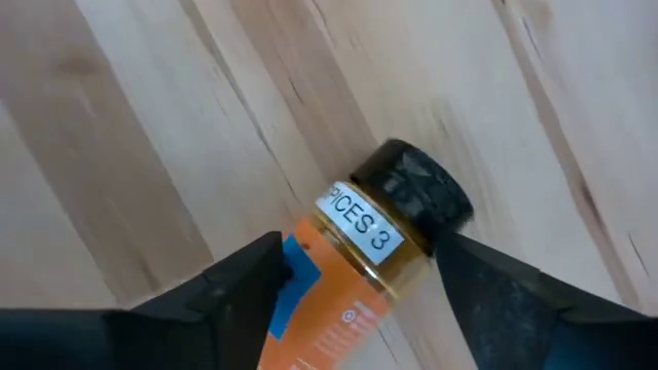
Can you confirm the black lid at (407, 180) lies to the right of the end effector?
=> yes
